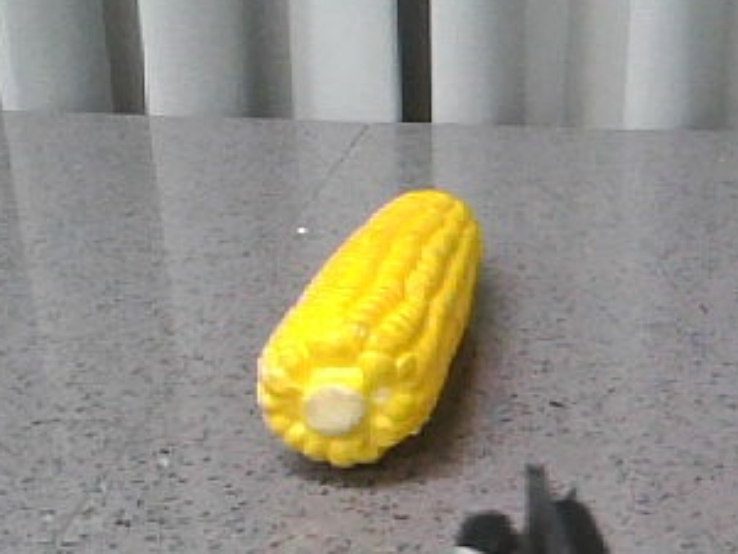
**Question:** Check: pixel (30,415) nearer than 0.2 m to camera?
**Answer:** No.

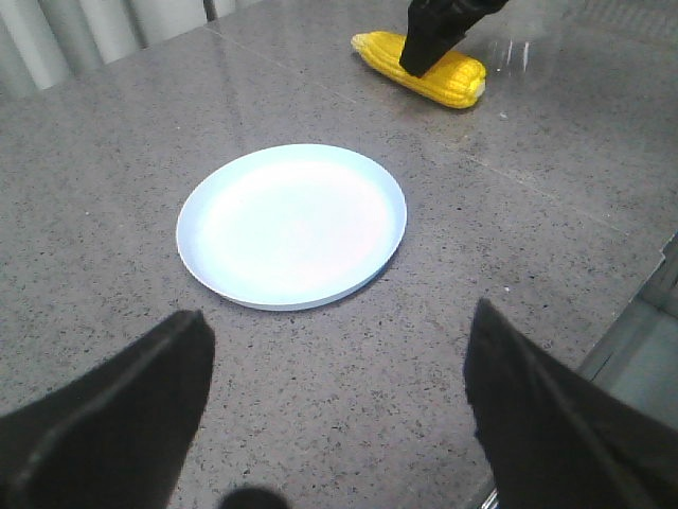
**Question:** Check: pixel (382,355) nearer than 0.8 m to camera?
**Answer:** Yes.

